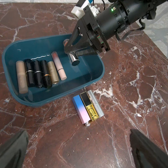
(1) Should the end effector go left or right so it's aligned with the storage box seen at (87, 70)? Answer in a sentence.
Solution: The storage box seen at (87, 70) lies to the gripper's right.
(2) The lipstick seen at (75, 60) is how far from the camera? Report lengths in m. Answer in a sentence.
Solution: The camera depth at the lipstick seen at (75, 60) is 0.273 m.
(3) Forward distance along the approach axis, fingertips to the storage box seen at (87, 70)? Report lengths in m. Answer in a sentence.
Solution: The forward offset of the storage box seen at (87, 70) from the gripper's fingertips along the tool axis is 0.271 m.
(4) Please report the left/right offset of the lipstick seen at (75, 60) from the gripper. Report lengths in m. Answer in a sentence.
Solution: Compared with the fingertips, the lipstick seen at (75, 60) sits off to the side by 0.007 m left.
